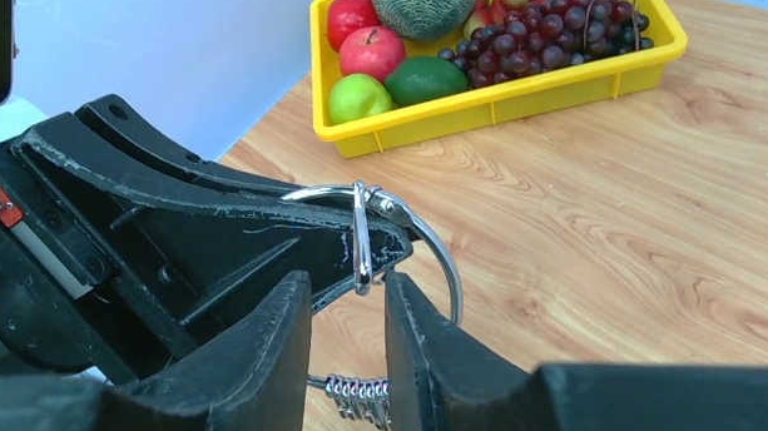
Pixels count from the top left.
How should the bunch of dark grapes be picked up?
Gently, without squeezing.
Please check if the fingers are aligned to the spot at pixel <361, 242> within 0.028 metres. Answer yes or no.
yes
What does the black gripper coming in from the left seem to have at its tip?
It has a shiny metal ring at its tip.
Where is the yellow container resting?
It is on the wood-grain tabletop.
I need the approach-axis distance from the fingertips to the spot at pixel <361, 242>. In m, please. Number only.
0.021
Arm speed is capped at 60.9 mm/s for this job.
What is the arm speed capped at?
60.9 mm/s
